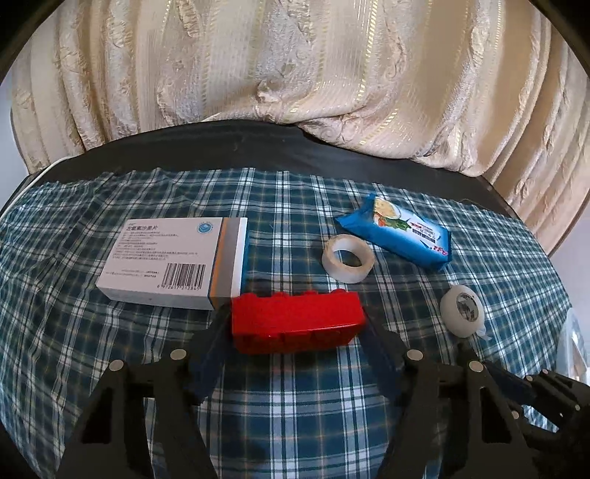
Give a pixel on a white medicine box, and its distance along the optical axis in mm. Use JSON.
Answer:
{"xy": [174, 261], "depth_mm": 125}

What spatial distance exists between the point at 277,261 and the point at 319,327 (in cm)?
7.2

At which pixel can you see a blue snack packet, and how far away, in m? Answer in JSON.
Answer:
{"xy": [408, 229], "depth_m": 0.175}

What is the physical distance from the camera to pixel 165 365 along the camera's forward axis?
0.214ft

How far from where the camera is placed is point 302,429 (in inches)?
3.56

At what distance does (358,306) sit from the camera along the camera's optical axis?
0.108 metres

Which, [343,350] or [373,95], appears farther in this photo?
[373,95]

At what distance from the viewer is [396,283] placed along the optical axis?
16.2cm

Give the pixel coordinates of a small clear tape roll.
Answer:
[348,258]

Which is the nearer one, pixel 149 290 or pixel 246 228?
pixel 149 290

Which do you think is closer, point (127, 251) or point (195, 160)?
point (127, 251)

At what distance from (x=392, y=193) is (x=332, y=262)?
6.08 inches

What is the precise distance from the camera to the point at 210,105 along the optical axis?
0.930ft

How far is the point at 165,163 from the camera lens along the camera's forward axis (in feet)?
0.777

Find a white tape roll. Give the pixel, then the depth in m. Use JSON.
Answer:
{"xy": [462, 310], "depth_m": 0.139}

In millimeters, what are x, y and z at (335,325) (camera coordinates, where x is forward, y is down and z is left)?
(100, 35, -18)

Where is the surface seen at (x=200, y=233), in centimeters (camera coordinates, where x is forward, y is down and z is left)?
(14.1, -1.1, 6.3)

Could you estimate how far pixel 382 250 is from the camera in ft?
0.599

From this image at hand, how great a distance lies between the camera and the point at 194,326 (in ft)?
0.396

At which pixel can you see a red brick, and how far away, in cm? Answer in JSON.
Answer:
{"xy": [296, 321], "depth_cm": 10.1}

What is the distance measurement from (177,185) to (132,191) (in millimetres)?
58

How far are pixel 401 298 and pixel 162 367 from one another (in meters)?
0.155
